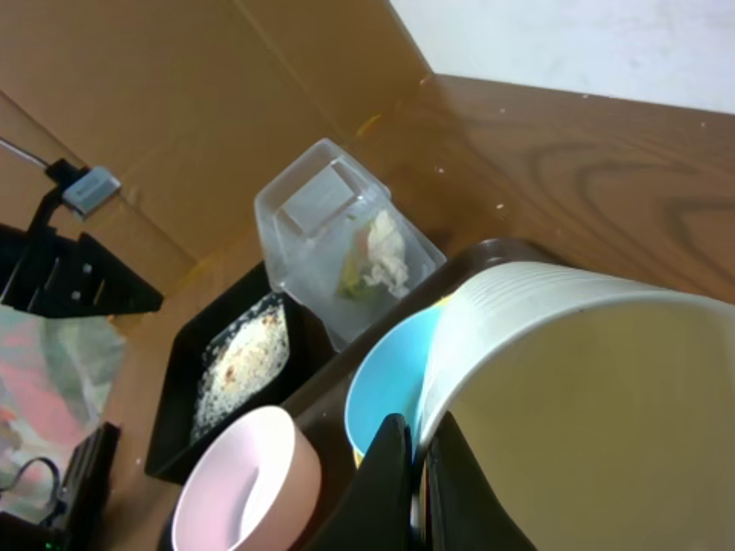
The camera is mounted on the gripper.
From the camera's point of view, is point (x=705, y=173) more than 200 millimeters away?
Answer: yes
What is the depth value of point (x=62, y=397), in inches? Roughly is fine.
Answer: roughly 43 inches
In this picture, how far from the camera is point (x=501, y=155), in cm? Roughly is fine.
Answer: roughly 57 centimeters
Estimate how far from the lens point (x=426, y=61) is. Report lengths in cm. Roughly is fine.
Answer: roughly 96 centimeters
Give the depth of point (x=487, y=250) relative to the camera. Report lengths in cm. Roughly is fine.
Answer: roughly 44 centimeters
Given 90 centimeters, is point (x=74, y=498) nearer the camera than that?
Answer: yes
